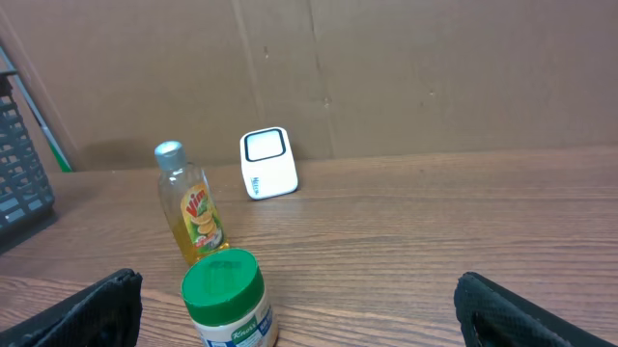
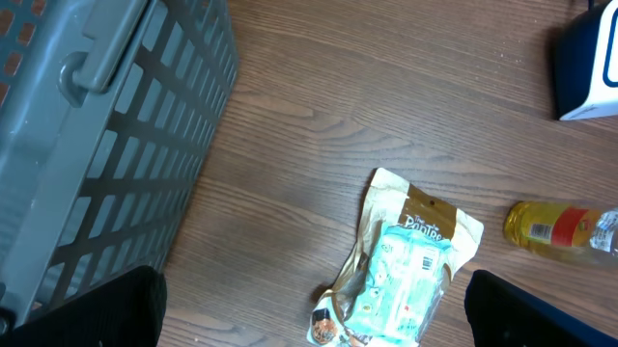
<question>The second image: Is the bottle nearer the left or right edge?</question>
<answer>right</answer>
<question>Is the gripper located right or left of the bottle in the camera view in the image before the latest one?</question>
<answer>right</answer>
